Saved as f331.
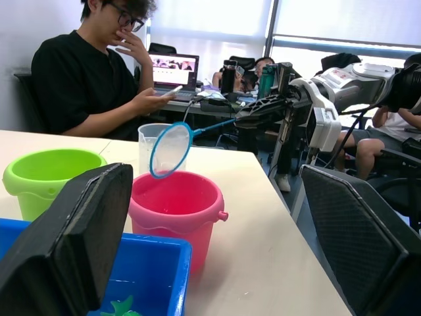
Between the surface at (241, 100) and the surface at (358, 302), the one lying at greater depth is the surface at (241, 100).
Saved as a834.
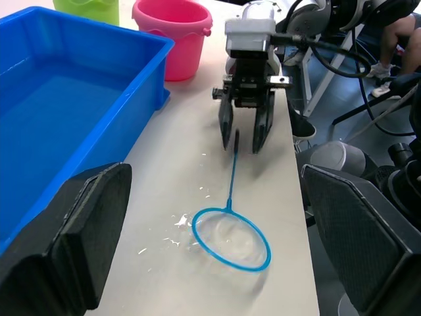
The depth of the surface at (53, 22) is 32.9 cm.
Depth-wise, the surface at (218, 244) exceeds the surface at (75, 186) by 15.8 cm.
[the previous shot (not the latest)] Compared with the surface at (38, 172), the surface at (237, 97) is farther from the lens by 112.4 cm.
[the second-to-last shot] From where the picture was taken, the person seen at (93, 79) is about 91.2 cm away.
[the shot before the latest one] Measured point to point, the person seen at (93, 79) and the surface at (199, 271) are 82.4 cm apart.
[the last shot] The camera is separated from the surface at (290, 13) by 32.2 cm.
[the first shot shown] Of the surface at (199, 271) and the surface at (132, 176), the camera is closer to the surface at (132, 176).
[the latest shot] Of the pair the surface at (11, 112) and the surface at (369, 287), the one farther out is the surface at (11, 112).
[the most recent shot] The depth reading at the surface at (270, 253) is 22.9 cm.
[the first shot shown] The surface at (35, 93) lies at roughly 93.2 cm from the camera.
